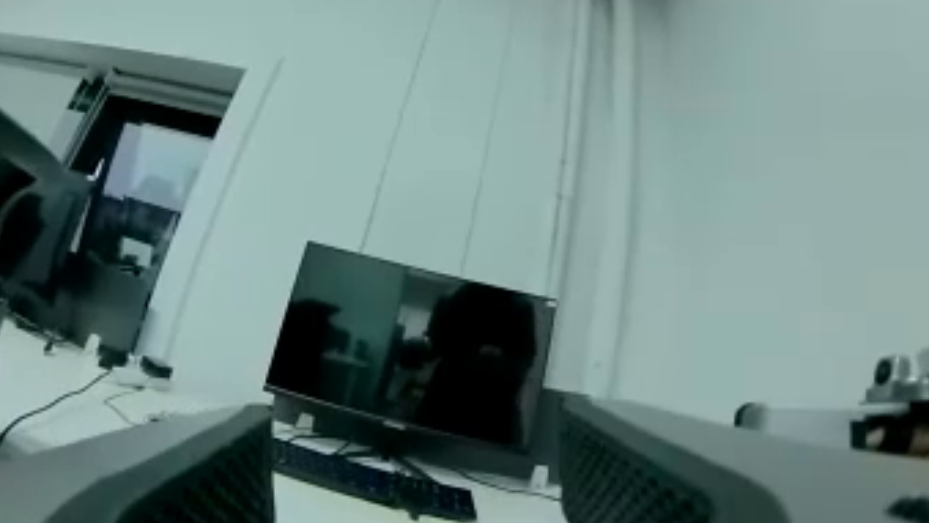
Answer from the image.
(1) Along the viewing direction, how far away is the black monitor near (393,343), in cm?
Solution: 90.6
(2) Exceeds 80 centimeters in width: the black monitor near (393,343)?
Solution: No
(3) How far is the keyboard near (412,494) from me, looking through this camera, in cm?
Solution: 67.5
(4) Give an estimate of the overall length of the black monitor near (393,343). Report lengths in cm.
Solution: 60.6
